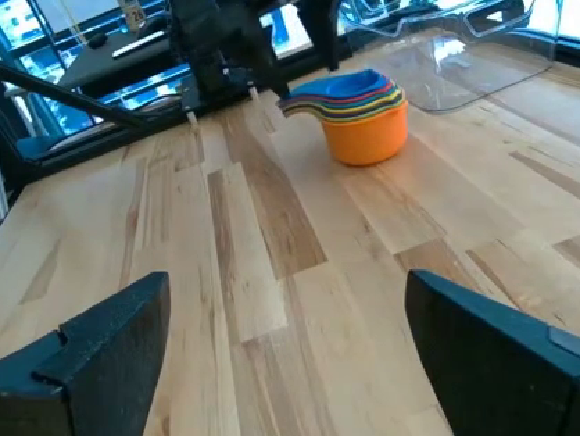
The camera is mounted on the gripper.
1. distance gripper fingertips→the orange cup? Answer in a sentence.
Distance from the claw tips to the orange cup is estimated at 13.3 inches.
